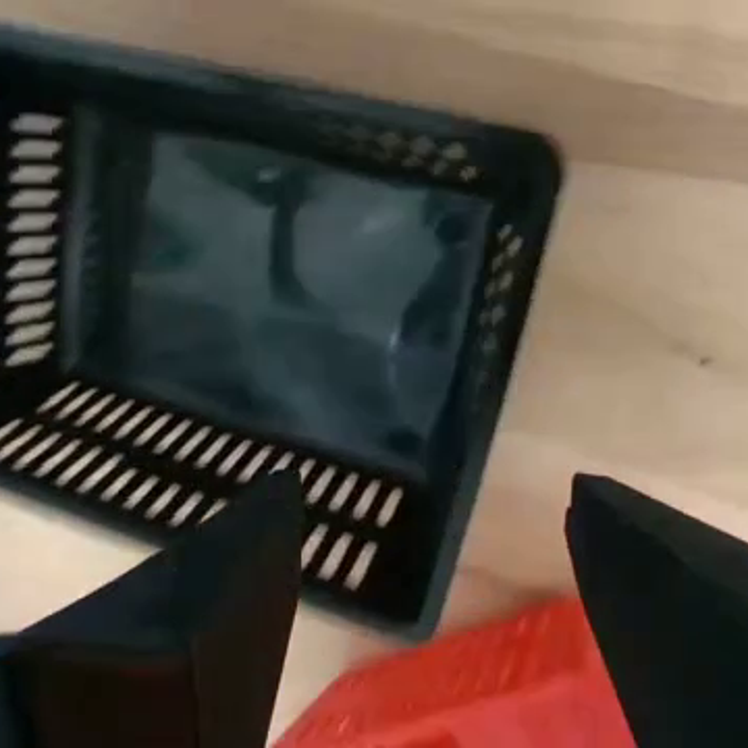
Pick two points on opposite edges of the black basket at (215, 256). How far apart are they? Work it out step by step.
Physical span ≈ 11.2 cm
Opposite edges: (123, 531), (223, 72)
Span in pixels = √((223 - 123)² + (531 - 72)²) = 470 px
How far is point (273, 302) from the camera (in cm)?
20.2
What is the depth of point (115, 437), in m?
0.199
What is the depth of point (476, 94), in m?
0.173
